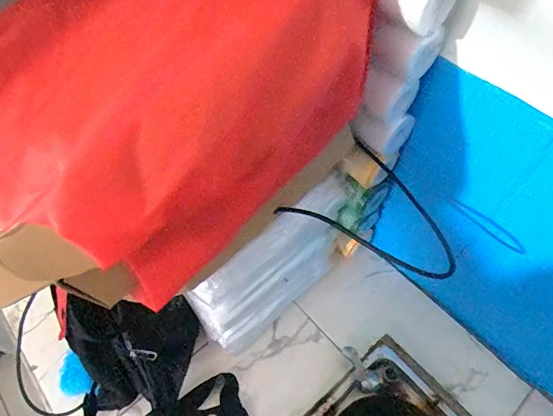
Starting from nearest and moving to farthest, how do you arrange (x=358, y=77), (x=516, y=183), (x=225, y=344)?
(x=358, y=77), (x=516, y=183), (x=225, y=344)

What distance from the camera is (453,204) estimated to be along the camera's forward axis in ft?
1.84

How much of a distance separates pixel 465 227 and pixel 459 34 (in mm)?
271

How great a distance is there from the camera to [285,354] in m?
0.67

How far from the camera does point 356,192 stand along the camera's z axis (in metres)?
0.60

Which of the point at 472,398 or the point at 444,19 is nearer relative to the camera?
the point at 444,19

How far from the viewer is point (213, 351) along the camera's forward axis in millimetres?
653

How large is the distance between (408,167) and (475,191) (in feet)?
0.30

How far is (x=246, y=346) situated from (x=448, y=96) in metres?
0.48

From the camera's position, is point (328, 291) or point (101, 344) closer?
point (101, 344)

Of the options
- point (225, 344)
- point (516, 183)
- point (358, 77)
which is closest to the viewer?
point (358, 77)

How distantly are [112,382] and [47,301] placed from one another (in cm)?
21.8

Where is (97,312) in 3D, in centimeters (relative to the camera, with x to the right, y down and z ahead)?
(-21.1, 12.3, 47.4)

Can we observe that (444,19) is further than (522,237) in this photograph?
No

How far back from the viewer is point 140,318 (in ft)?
1.71

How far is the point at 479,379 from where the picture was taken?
645mm

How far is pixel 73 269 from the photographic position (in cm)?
29.6

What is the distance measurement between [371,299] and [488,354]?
0.664 ft

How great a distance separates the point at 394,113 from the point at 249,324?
0.38 metres

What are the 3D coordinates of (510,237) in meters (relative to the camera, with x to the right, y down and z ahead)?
(0.311, 0.040, 0.537)

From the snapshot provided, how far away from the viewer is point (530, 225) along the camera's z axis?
1.685ft

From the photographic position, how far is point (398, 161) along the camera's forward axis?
0.57 metres

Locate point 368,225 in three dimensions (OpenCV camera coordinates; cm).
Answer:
(15.5, 3.0, 68.4)
